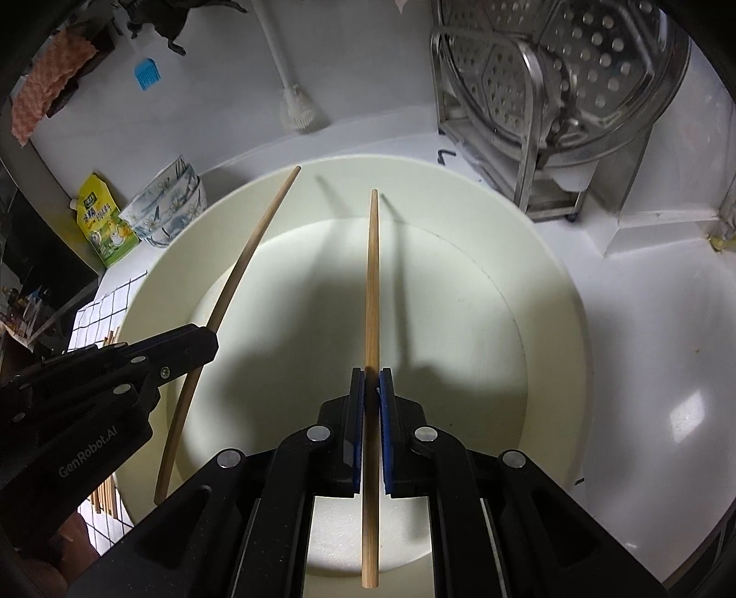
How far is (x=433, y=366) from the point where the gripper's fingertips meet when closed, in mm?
46

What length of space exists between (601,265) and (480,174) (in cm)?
16.0

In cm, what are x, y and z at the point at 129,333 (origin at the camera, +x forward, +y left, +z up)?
(15.8, 18.3, -1.5)

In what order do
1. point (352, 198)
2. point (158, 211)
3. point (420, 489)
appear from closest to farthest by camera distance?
point (420, 489) → point (352, 198) → point (158, 211)

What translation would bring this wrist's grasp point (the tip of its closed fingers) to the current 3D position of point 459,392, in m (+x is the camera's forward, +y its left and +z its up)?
(0.018, -0.049, -0.007)

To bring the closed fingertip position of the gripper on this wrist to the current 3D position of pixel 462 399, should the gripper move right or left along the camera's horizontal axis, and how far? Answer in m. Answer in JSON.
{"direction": "right", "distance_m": 0.050}

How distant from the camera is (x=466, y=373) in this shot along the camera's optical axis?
0.152m

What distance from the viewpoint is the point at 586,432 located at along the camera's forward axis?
77mm

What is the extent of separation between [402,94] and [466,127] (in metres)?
0.098

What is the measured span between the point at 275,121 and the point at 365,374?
366mm

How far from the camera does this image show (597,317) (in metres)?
0.168

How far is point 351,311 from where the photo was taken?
0.613ft

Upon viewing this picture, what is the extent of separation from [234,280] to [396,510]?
6.12 inches

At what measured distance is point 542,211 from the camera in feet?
0.694

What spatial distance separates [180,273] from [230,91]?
264mm

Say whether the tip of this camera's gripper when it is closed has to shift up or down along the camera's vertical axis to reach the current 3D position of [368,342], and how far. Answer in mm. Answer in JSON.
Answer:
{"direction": "up", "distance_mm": 23}

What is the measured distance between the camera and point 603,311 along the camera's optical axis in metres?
0.169

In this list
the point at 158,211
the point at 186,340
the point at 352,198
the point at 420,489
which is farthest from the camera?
the point at 158,211

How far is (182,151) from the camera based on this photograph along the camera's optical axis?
30.4cm

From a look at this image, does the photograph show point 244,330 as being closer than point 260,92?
Yes

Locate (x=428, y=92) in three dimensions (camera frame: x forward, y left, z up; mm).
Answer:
(295, -81, 302)

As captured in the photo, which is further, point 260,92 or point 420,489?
point 260,92

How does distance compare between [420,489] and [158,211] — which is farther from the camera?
[158,211]

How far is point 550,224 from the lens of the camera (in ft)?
0.720

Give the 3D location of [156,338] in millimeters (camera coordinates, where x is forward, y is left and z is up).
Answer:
(104, 99, -12)

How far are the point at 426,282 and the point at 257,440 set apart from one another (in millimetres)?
150

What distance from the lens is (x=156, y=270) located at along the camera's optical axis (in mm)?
178
